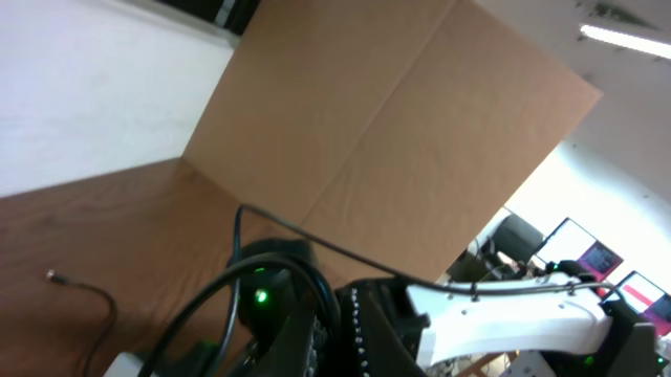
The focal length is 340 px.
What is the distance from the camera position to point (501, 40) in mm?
749

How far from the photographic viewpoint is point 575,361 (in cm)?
33.8

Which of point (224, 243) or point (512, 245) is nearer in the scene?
point (224, 243)

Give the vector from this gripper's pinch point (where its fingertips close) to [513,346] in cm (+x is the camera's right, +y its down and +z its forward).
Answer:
(16.3, 11.2, 21.8)

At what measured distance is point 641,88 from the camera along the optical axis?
8.920 ft

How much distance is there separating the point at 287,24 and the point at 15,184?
25.34 inches

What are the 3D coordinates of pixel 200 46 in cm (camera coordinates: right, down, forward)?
(-31.0, -32.1, 76.3)

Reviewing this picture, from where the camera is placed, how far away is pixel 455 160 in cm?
84.4

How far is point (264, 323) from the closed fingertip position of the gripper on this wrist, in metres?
0.190

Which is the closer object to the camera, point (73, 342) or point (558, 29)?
point (73, 342)

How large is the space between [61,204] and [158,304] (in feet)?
0.858

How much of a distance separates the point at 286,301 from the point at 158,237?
0.541 m

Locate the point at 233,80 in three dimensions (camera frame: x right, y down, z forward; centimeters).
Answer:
(-28.5, -29.5, 92.1)

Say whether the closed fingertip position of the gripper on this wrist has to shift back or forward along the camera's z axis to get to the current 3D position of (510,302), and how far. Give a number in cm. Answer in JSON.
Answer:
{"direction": "forward", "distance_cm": 22.2}

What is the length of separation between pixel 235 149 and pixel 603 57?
3.014 m

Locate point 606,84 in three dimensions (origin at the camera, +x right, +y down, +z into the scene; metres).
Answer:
(2.189, -0.856, 2.750)

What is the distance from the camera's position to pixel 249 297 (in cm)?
25.2

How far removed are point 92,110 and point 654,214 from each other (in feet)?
13.137

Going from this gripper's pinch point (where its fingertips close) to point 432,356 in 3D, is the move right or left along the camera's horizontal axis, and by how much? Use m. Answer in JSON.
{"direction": "right", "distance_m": 0.084}

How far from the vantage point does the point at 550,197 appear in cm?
314.2

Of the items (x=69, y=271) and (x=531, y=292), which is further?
(x=69, y=271)

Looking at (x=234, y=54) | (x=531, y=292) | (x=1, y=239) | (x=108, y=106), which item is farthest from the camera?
(x=234, y=54)

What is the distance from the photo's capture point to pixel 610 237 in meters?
3.093

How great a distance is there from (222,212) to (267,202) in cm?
14.1

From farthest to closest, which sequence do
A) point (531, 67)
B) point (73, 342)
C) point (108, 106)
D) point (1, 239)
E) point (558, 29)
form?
point (558, 29) → point (531, 67) → point (108, 106) → point (1, 239) → point (73, 342)

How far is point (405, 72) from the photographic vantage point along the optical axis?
32.06 inches

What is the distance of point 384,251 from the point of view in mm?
956
